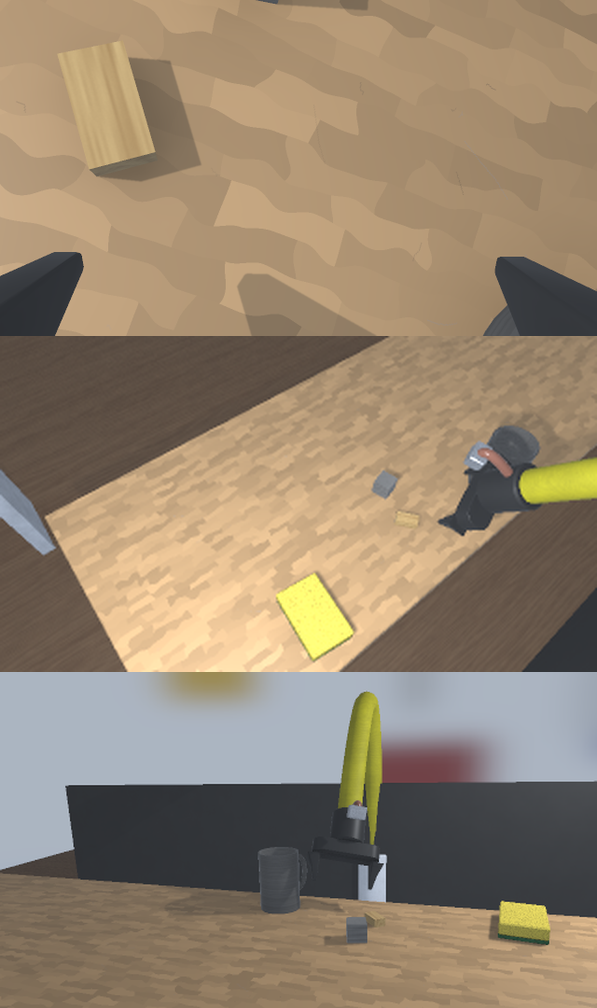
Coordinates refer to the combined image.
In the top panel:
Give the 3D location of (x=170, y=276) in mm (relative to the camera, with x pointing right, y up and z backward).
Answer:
(-43, -36, -169)

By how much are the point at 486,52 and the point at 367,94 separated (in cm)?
5.8

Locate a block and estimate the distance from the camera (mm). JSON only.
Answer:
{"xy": [107, 108], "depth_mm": 160}

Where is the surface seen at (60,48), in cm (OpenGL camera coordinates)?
(-8.2, 4.1, -17.4)

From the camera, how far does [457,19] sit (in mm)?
212

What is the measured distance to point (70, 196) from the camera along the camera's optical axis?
16.6 centimetres

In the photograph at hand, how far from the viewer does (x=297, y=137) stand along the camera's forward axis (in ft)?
0.614

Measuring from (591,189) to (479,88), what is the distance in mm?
64

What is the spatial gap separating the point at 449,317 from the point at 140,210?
11.8cm

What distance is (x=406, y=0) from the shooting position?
8.18 inches

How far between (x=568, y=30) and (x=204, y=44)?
0.524ft

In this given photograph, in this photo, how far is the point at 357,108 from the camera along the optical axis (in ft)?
0.638

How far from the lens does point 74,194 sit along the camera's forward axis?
167mm

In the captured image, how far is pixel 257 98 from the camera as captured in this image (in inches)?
7.33

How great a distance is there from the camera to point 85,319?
161mm

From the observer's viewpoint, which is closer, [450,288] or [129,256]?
[129,256]

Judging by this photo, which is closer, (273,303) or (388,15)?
(273,303)
